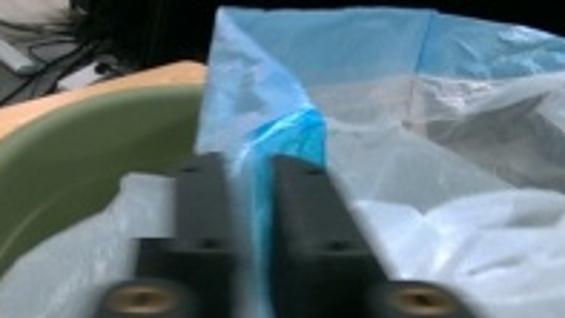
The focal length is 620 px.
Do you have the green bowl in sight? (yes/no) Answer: yes
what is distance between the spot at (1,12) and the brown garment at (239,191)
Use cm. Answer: brown garment not found
